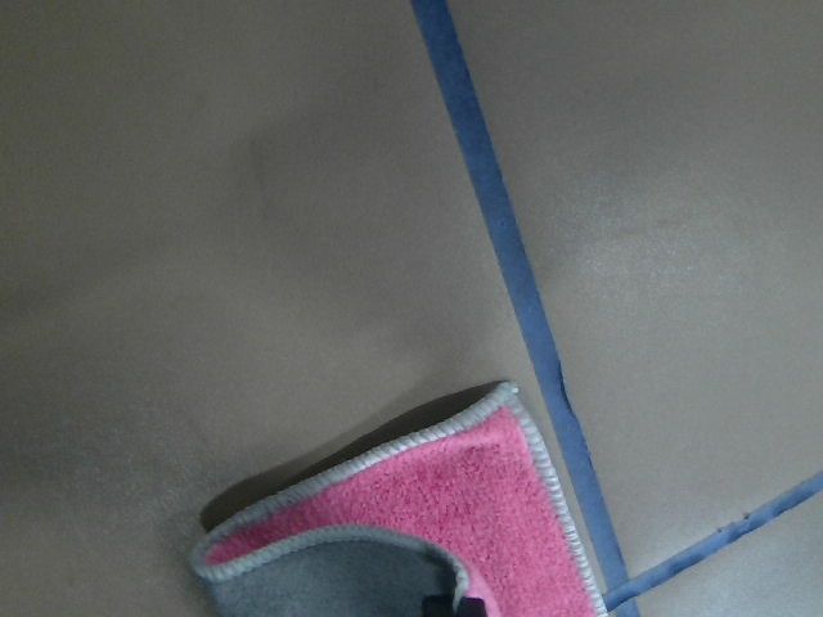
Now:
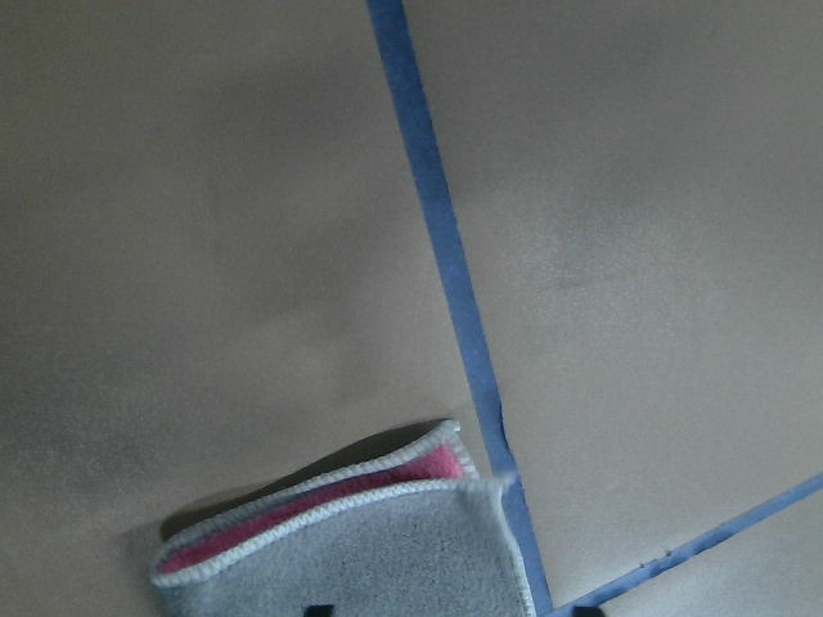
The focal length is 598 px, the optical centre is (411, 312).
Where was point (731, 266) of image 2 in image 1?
[791, 205]
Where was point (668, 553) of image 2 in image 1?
[745, 516]
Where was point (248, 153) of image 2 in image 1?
[288, 116]
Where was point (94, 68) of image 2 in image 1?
[134, 41]
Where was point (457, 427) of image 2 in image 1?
[515, 388]
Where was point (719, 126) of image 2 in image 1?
[767, 57]
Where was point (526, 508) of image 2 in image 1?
[593, 472]
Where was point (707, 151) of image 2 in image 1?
[757, 83]
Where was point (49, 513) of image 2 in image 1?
[116, 493]
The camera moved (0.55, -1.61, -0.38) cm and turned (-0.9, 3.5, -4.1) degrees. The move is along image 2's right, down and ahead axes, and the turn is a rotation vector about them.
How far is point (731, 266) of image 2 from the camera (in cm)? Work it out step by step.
In image 1: (791, 205)
Lens distortion: small
Without the rotation = (791, 205) rotated by (0.9, -3.5, 4.1) degrees = (749, 225)
Disparity in y = 225 - 266 = -41 px
Pixels from centre = 225 - 312 = -87 px
Depth = (focal length * move down - pixels from centre * move ahead) / disparity = (598 * (-1.61) - (-87) * (-0.38)) / (-41) = (-962.78 - 33.06) / (-41) = -995.84 / (-41) = 24.3 cm
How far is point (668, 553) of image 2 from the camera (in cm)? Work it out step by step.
In image 1: (745, 516)
Lens distortion: small
Without the rotation = (745, 516) rotated by (0.9, -3.5, 4.1) degrees = (683, 521)
Disparity in y = 521 - 553 = -32 px
Pixels from centre = 521 - 312 = 209 px
Depth = (focal length * move down - pixels from centre * move ahead) / disparity = (598 * (-1.61) - 209 * (-0.38)) / (-32) = (-962.78 - (-79.42)) / (-32) = -883.36 / (-32) = 27.6 cm
